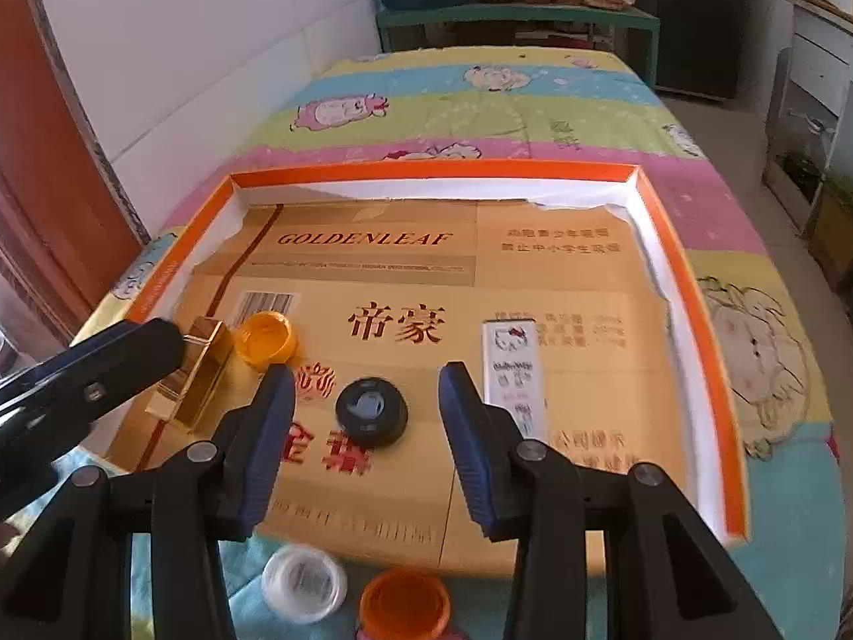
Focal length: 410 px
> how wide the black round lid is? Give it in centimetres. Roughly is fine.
I'd estimate 3 cm.
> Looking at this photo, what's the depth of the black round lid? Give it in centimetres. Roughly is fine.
It's about 16 cm away.
